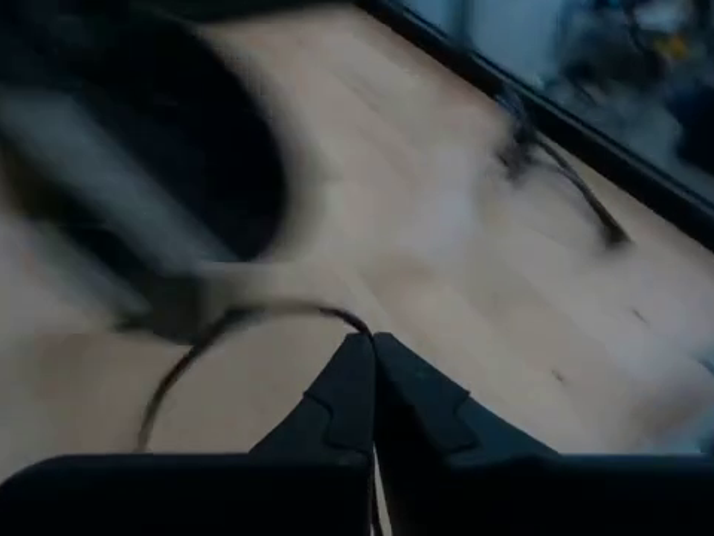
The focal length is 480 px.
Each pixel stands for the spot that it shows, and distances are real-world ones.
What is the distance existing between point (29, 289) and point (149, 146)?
7.19 inches

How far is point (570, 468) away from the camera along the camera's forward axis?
36 millimetres

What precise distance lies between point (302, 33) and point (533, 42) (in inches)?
90.75

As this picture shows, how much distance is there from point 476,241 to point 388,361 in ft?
0.743

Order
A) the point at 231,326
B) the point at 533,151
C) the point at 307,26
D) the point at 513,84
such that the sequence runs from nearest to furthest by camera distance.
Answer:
the point at 231,326 < the point at 533,151 < the point at 513,84 < the point at 307,26

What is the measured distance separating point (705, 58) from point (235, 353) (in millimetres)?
2500

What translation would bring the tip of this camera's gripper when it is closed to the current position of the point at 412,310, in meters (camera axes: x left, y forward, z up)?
(-0.026, 0.153, -0.004)

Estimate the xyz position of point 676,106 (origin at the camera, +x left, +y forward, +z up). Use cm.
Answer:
(-125.9, 198.8, 63.9)

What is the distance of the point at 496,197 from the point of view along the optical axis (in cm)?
33.3

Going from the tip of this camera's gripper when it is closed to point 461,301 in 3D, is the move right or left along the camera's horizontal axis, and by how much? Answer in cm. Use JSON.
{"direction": "right", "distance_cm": 5.4}

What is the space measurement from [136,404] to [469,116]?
1.055ft

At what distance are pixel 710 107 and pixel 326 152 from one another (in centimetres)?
183.5

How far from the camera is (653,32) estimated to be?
7.087 feet

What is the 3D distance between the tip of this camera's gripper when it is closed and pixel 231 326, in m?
0.148

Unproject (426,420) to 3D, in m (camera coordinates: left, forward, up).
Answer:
(-0.009, 0.067, -0.021)

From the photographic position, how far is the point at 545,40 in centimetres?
240.0

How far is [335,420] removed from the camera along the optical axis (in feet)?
0.215

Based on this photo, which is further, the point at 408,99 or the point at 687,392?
the point at 408,99

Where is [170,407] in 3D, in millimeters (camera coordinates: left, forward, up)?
(84, 210, -62)

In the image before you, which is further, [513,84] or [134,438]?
[513,84]

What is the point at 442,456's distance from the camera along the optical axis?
0.196 feet

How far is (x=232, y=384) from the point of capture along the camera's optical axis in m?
0.222

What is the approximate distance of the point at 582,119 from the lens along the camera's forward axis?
14.71 inches

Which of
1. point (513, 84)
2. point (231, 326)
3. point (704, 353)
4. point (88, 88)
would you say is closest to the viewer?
point (88, 88)

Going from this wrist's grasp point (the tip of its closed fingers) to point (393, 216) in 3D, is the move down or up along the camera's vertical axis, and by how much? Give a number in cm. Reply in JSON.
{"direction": "up", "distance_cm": 5.1}

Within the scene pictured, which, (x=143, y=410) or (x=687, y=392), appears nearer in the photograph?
(x=143, y=410)

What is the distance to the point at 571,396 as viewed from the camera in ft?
0.786
